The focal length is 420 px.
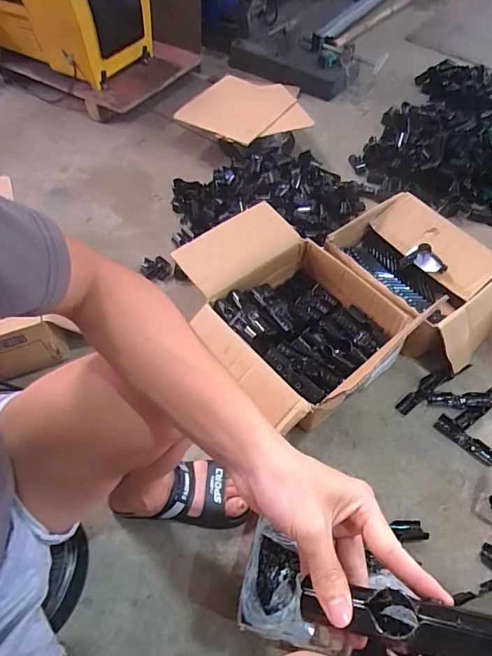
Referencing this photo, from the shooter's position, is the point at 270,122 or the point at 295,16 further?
the point at 295,16

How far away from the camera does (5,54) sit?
149.9cm

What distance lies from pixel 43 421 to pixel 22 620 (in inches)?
9.57

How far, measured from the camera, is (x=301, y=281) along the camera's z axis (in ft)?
3.344

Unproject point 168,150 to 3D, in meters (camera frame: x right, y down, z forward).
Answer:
(-0.241, -0.566, 1.393)

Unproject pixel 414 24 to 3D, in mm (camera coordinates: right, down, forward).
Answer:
(803, -1440, 1958)

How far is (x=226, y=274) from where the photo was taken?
896 millimetres

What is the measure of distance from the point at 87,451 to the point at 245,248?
579 millimetres

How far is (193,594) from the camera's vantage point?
70.2 cm

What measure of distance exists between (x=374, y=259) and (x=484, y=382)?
378 millimetres

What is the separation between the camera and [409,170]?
48.04 inches

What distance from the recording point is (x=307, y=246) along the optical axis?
37.03 inches

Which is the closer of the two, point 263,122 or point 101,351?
point 101,351

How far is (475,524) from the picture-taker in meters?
0.726

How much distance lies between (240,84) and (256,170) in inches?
15.18

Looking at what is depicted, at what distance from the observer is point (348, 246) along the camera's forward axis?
103.3 centimetres

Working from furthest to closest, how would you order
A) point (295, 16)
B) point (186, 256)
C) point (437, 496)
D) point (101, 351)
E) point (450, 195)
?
point (295, 16), point (450, 195), point (186, 256), point (437, 496), point (101, 351)

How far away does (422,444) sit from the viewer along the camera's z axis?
0.817 metres

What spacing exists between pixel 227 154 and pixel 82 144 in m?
0.461

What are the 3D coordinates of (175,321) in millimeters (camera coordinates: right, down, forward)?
(-60, -5, 385)

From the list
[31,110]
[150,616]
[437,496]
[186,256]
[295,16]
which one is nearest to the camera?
[150,616]

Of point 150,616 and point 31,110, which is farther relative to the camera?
point 31,110

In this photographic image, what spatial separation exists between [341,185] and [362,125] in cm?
37.9
